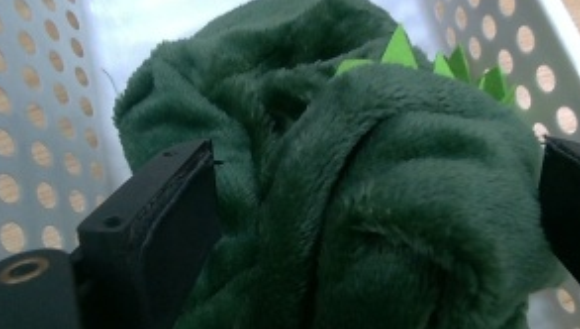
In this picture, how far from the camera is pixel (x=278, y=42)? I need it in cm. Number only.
16
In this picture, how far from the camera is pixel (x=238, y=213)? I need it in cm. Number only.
14
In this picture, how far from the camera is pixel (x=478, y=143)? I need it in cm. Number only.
8
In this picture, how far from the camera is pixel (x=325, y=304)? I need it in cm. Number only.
8
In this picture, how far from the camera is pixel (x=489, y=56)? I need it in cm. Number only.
15
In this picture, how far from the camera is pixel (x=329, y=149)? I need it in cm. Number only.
9
